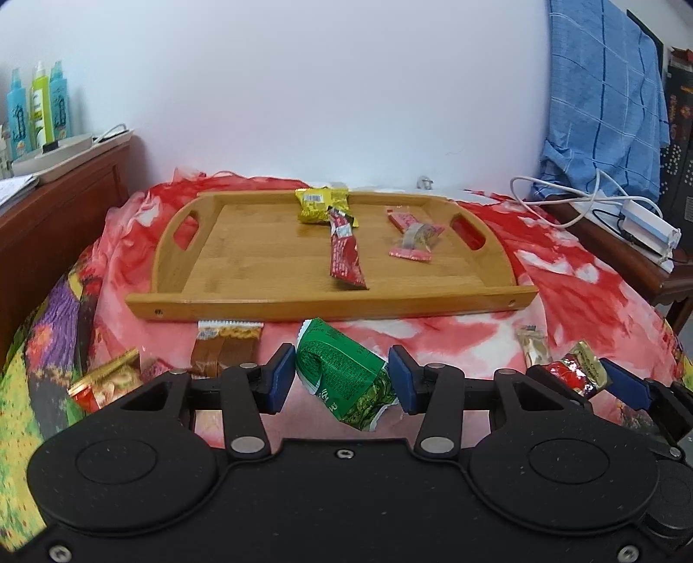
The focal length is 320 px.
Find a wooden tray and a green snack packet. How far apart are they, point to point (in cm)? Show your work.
Wooden tray: at (251, 263), depth: about 31.9 cm
Green snack packet: at (335, 368), depth: about 13.6 cm
Difference across the image: about 10.4 cm
Depth difference = 31.9 - 13.6 = 18.3 cm
Distance = sqrt(difference across the image^2 + depth difference^2) = sqrt(10.4^2 + 18.3^2) = 21.0 cm
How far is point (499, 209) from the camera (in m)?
0.590
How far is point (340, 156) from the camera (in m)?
0.651
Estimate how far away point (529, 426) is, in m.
0.060
